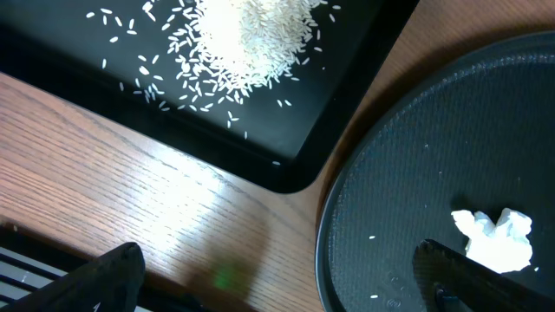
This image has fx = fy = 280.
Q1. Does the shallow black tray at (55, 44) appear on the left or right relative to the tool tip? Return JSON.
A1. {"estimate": "left"}

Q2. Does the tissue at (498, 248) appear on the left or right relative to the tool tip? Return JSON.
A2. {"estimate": "right"}

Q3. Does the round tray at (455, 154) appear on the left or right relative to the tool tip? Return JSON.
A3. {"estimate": "right"}

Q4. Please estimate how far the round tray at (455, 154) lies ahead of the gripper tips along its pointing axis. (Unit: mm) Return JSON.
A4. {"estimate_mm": 153}

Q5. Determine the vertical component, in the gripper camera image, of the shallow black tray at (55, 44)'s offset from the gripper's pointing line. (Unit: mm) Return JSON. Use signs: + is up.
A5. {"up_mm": 56}

